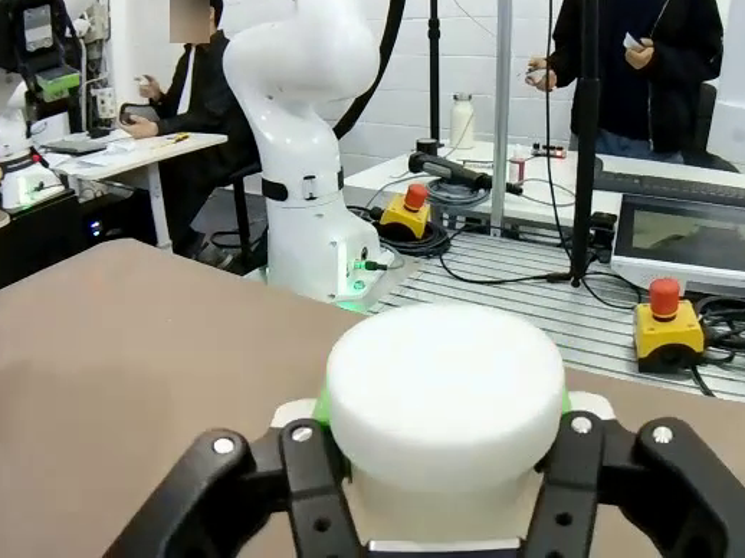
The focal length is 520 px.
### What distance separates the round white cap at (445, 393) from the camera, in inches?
3.9 in.

